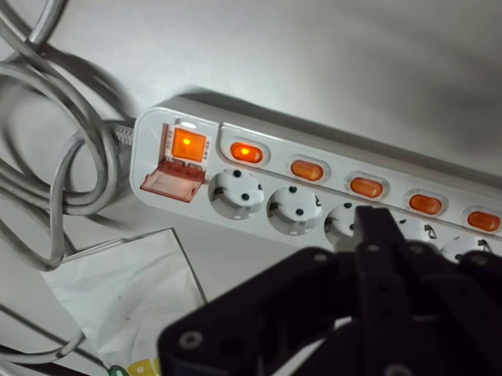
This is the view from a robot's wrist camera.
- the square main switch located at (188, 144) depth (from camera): 25.9 cm.
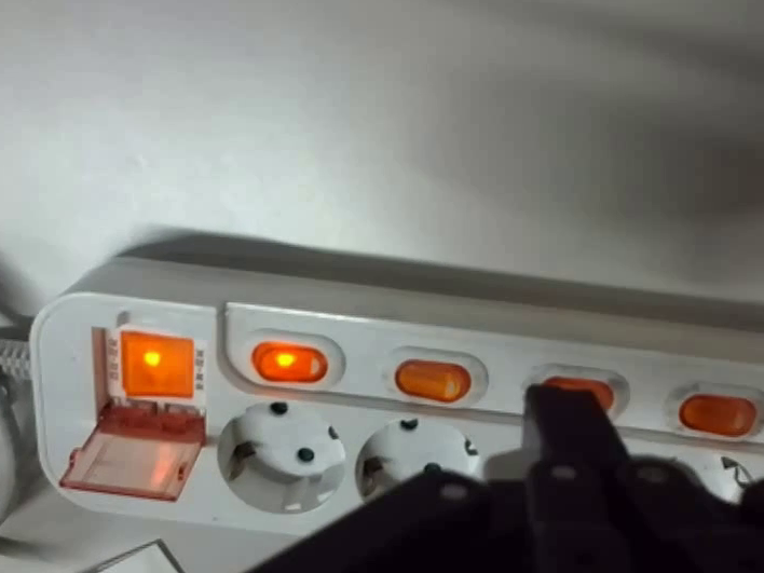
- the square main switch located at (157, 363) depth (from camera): 23.5 cm.
